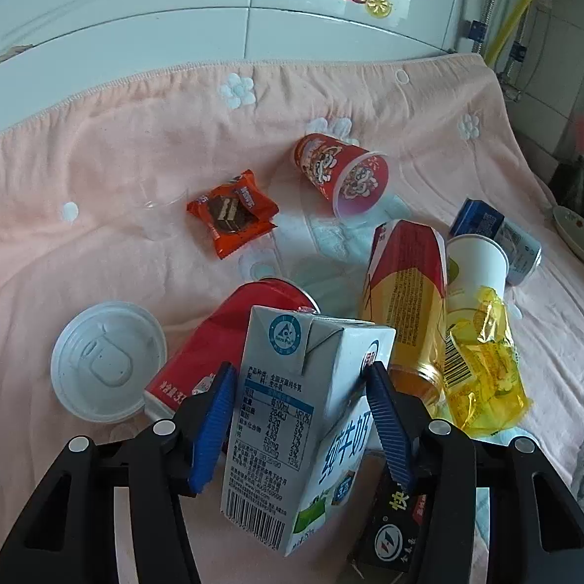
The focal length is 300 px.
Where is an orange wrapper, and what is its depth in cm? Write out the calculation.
Pixel: (231, 212)
Edge pixels: (207, 229), (266, 195)
Size in pixels = √((266 − 207)² + (229 − 195)²) = 68 px
True size ≈ 6.3 cm
Distance = focal length × true size ÷ size in pixels = 300 × 6.3 ÷ 68 = 27.8 cm
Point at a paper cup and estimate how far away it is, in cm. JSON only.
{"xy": [477, 264], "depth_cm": 23.1}
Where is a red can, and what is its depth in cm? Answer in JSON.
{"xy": [221, 338], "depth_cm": 15.2}
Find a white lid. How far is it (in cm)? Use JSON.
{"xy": [108, 363], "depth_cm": 18.3}
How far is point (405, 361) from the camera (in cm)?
15.9
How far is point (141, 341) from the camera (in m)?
0.200
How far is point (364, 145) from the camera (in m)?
0.379
